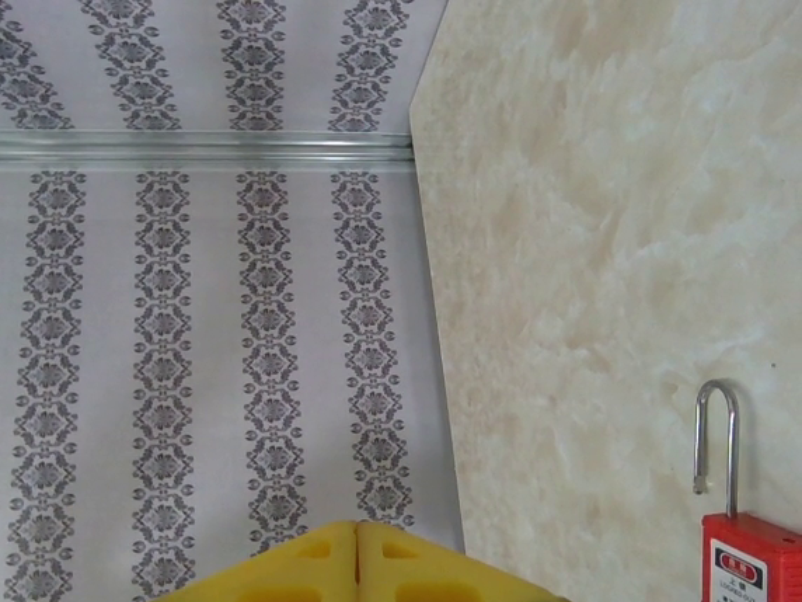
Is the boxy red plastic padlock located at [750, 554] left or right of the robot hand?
right
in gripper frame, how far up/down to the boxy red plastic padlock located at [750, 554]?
9.7 cm down
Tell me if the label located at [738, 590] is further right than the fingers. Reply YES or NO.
YES
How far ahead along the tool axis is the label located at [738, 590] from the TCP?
8.7 cm
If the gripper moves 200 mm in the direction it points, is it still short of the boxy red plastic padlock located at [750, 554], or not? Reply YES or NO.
NO
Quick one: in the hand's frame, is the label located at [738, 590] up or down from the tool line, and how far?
11.5 cm down
